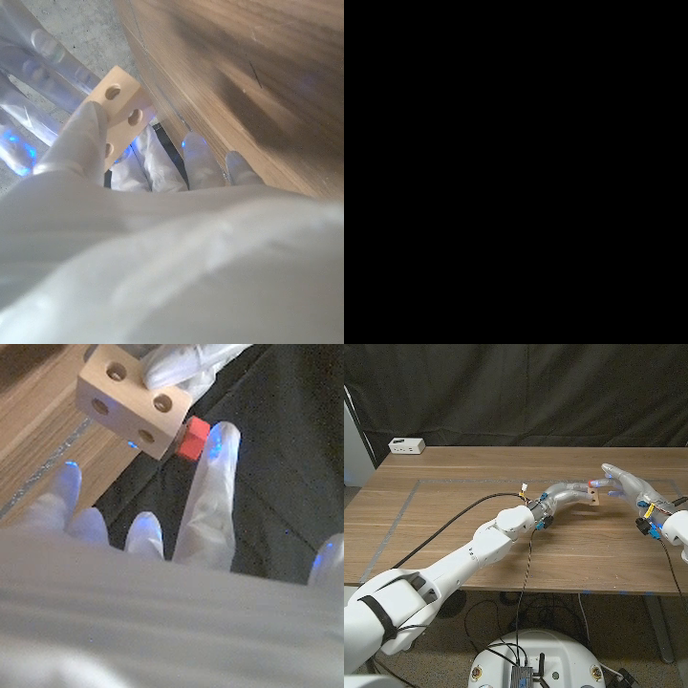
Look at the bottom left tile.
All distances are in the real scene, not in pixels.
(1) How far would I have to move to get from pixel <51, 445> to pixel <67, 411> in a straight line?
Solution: 1.7 inches
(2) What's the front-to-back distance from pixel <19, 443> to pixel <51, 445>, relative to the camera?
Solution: 2.0 inches
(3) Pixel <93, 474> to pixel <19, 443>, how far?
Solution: 8.9 inches
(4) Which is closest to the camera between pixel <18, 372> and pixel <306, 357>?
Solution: pixel <18, 372>
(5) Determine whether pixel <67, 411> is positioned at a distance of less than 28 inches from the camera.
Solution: yes
